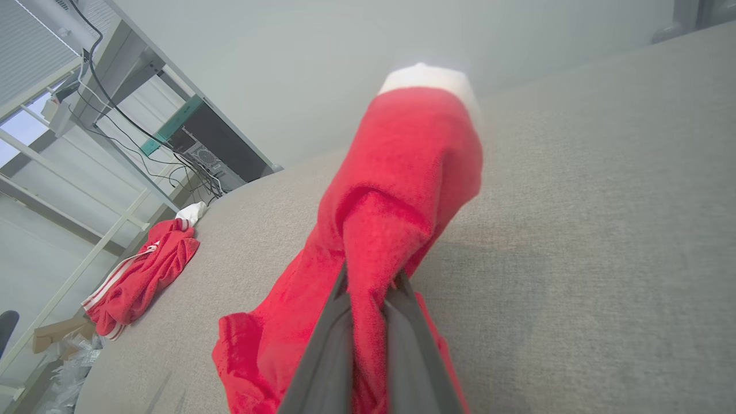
Q: Tell me the distance from the viewpoint to the surface at (593,28).
(A) 10.2 cm (B) 5.0 cm (C) 42.1 cm (D) 20.7 cm
A: (C)
Q: In this picture, how far from the camera is the surface at (238,167)?
(A) 91.9 cm (B) 158.0 cm (C) 31.1 cm (D) 53.5 cm
A: (B)
Q: What's the camera depth reading for the surface at (129,23)?
(A) 131.7 cm (B) 63.3 cm
A: (B)
